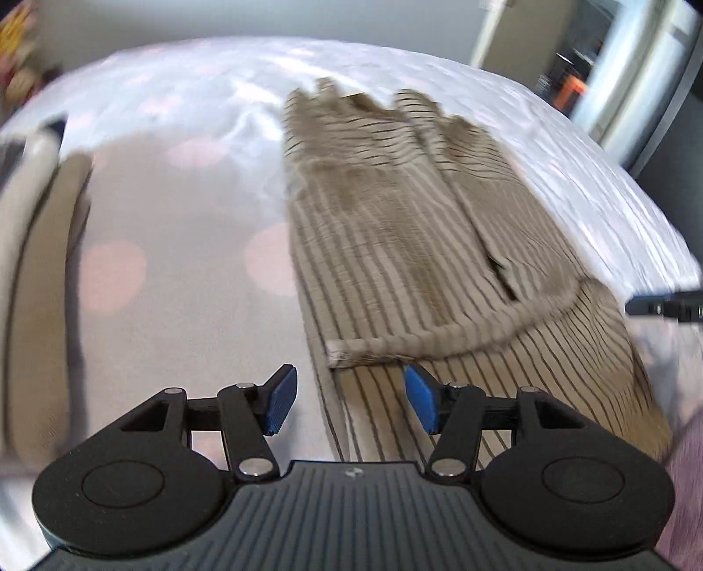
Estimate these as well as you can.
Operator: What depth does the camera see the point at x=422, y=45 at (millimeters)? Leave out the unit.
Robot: 1360
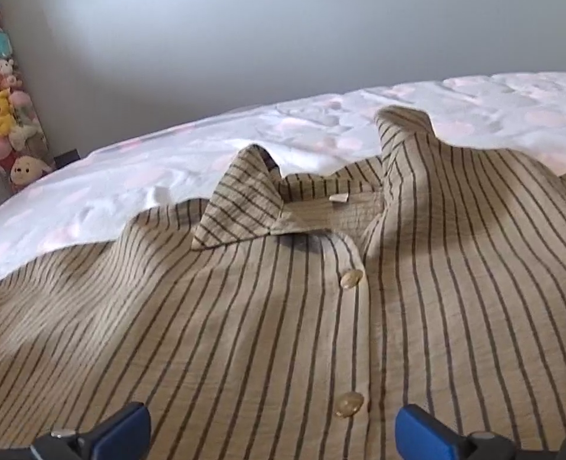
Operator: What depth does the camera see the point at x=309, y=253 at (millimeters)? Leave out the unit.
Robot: 331
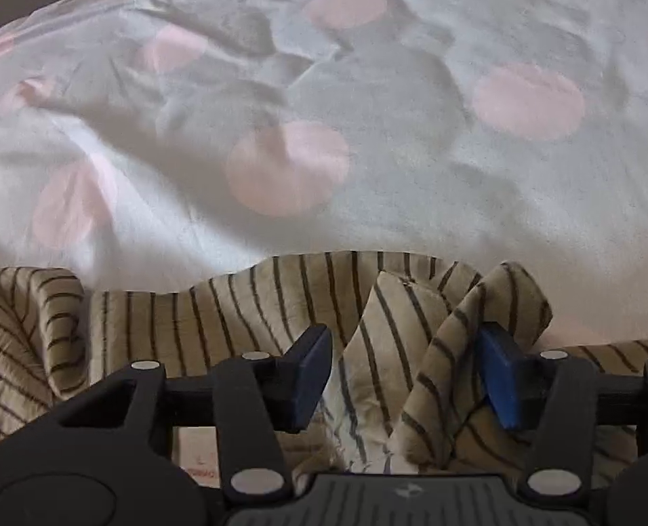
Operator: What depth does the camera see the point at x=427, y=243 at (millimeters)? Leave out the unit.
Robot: 232
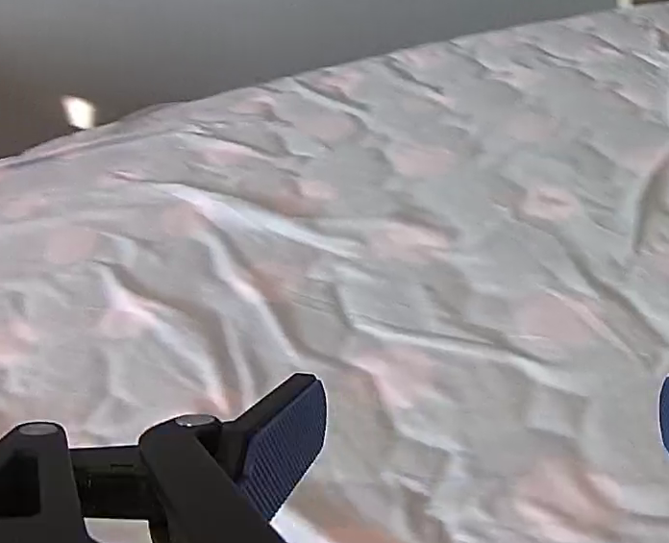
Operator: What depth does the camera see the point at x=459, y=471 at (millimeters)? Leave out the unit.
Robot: 479
